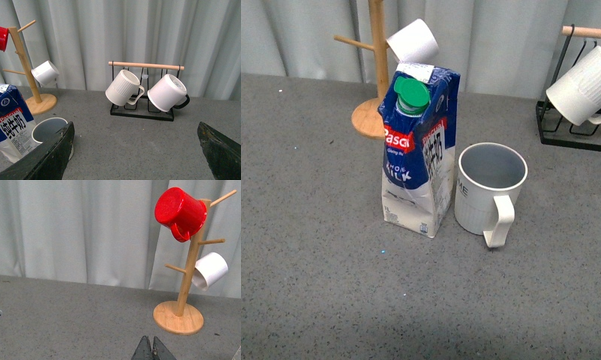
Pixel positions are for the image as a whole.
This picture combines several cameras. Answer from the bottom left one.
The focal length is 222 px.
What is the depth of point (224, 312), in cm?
62.0
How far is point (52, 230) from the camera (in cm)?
62.8
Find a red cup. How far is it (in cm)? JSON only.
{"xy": [180, 213], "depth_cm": 37.4}
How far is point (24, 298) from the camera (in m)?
0.621
